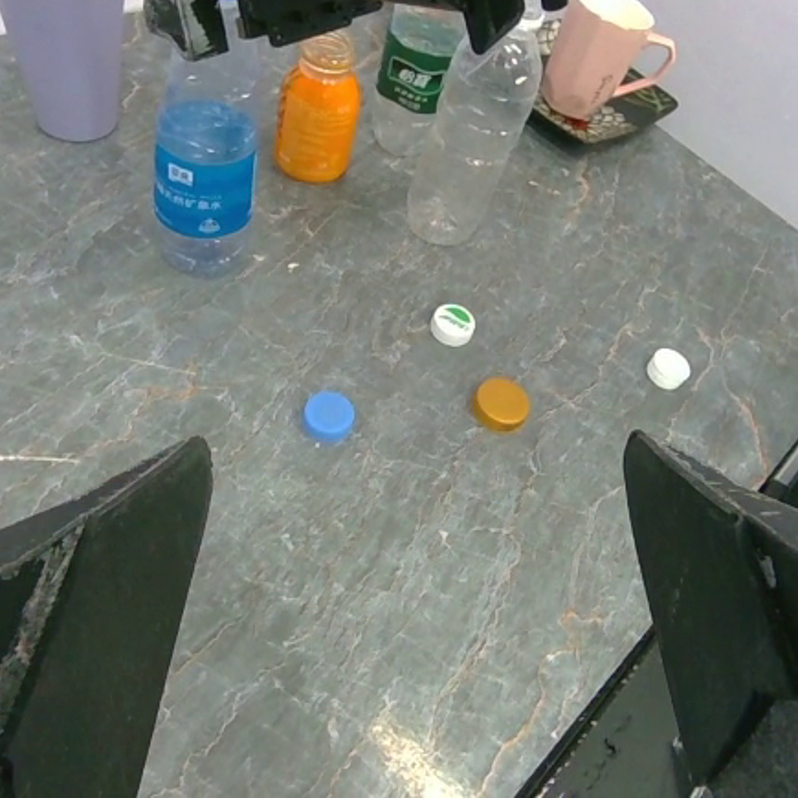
Question: From the wrist camera view, how far is the translucent blue bottle from the fingertips? Use a full sentence.
Answer: Right now, the translucent blue bottle is 34 cm from the gripper tips.

